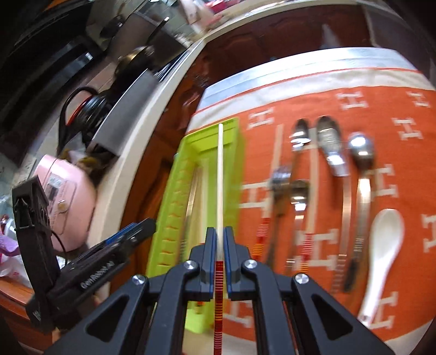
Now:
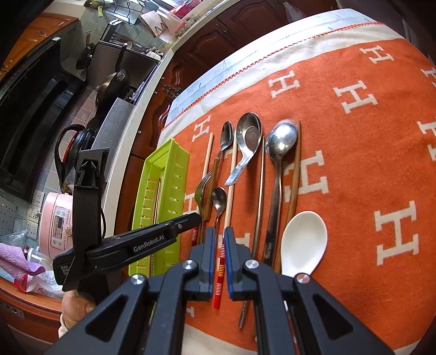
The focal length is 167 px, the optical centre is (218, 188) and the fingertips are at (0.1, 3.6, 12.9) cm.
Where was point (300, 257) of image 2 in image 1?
[382, 249]
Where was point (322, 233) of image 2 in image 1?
[396, 229]
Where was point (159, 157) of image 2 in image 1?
[200, 139]
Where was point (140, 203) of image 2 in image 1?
[173, 186]
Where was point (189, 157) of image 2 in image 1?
[245, 144]
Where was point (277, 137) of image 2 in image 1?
[358, 145]
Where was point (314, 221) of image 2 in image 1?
[394, 218]
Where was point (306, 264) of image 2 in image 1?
[385, 255]
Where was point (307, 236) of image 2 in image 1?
[388, 231]
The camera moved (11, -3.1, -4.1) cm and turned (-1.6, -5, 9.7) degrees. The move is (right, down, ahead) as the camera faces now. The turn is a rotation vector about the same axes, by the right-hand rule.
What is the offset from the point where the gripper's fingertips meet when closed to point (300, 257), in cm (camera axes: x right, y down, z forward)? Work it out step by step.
Match in image 1: (382, 249)
Lens distortion: too large to triangulate
Depth ~ 12.2 cm
Right of the camera ~ 7.0 cm
Down from the camera ~ 5.9 cm
From the fingertips = (right, down, depth) - fingertips = (7.0, 5.9, 12.2) - (0.1, 3.6, 12.9) = (6.9, 2.3, -0.7) cm
Would closing now pinch that exact spot? no
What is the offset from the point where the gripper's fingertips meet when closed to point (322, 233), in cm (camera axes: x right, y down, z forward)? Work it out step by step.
Match in image 1: (396, 229)
Lens distortion: too large to triangulate
Depth ~ 11.3 cm
Right of the camera ~ 8.4 cm
Down from the camera ~ 3.6 cm
From the fingertips = (right, down, depth) - fingertips = (8.4, 3.6, 11.3) - (0.1, 3.6, 12.9) = (8.3, 0.0, -1.6) cm
Would closing now pinch that exact spot? no
